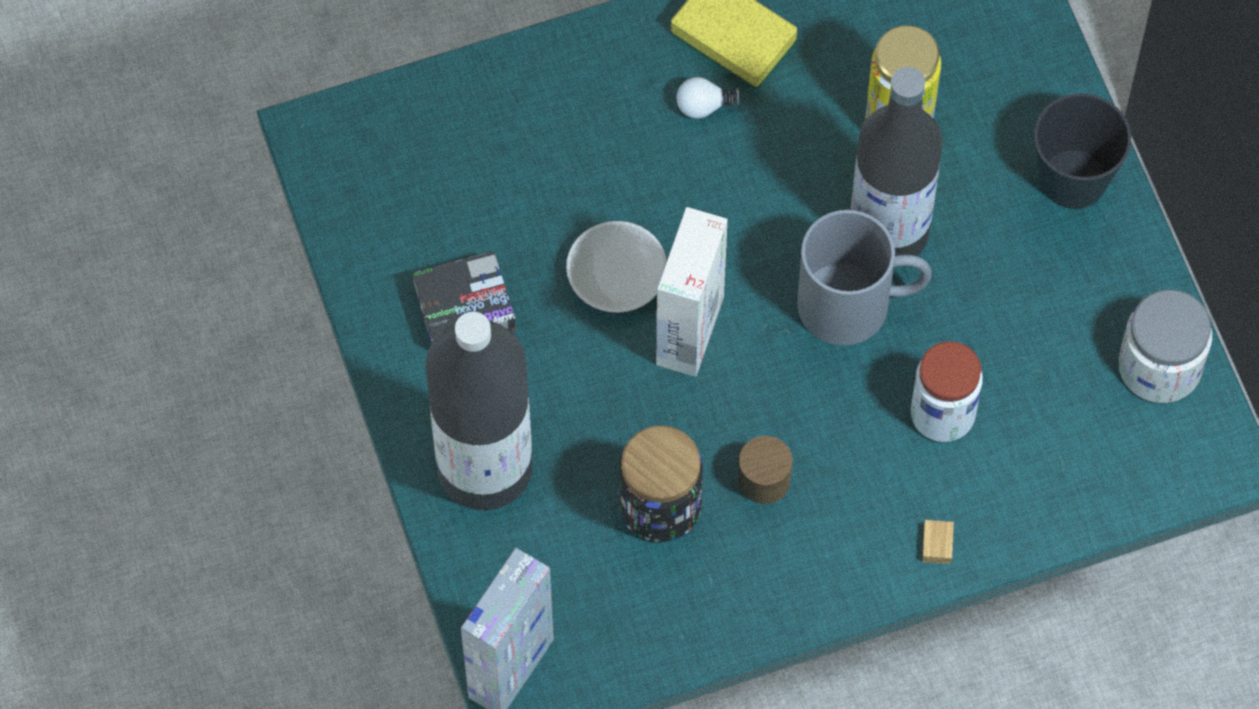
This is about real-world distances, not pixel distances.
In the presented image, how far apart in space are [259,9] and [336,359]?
452 mm

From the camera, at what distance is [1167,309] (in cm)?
380.8

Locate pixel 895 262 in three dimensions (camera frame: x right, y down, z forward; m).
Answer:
(0.244, -0.085, 3.827)

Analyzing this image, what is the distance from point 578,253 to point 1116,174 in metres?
0.519

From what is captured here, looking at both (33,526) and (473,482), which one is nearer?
(473,482)

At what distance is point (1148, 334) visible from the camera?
379.8 cm

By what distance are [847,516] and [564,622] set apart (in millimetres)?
279

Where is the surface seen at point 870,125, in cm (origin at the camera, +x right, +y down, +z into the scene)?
(21.7, -20.6, 376.1)

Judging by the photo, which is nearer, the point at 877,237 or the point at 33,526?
the point at 877,237

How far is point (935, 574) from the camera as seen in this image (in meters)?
3.807

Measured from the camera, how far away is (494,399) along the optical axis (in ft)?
11.862

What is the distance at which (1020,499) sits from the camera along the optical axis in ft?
12.585

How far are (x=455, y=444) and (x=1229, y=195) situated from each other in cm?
111.2

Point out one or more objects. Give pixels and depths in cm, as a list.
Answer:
- cup (1080, 148): 397.3 cm
- bulb (703, 97): 396.4 cm

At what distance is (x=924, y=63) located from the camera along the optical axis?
151.68 inches

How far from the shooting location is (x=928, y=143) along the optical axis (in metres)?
3.749

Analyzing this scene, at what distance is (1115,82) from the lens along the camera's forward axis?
4.771 meters

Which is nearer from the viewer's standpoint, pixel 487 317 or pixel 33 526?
pixel 487 317
